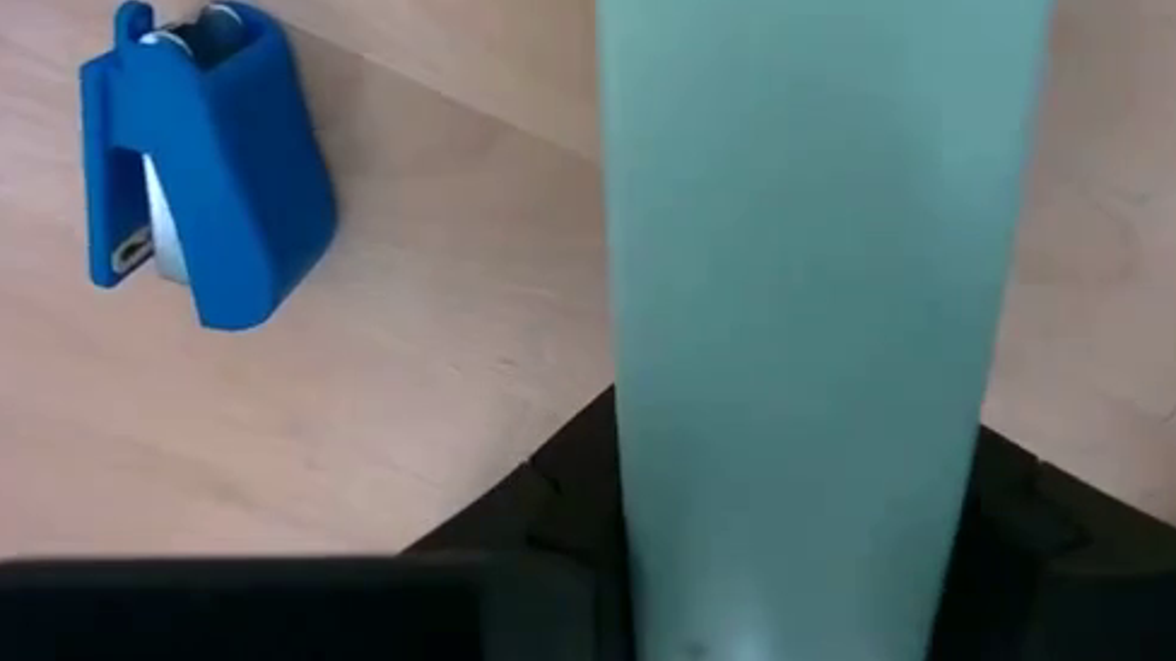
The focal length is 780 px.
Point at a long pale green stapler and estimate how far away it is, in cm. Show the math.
Pixel: (830, 184)
Edge pixels: (610, 255), (1010, 255)
Size in pixels = 1010 - 610 = 400 px
True size: about 2.6 cm
Distance from the camera = focal length * true size / size in pixels = 780 * 2.6 / 400 = 5.1 cm
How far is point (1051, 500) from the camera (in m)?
0.07
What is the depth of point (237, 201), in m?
0.09
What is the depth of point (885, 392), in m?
0.05
